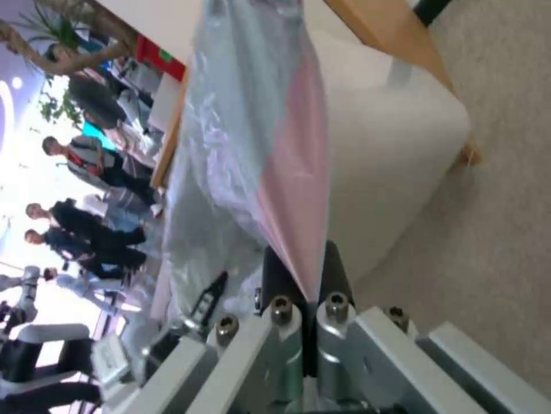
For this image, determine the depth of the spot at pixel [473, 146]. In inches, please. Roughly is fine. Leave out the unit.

19

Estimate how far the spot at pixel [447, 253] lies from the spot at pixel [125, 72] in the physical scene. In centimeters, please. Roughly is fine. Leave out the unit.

187

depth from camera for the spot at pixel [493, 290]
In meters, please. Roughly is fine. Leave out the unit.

0.41

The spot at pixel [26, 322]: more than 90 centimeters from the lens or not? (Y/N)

Y

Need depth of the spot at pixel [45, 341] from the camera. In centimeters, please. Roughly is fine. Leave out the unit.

166

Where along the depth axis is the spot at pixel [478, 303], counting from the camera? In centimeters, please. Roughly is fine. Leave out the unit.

42

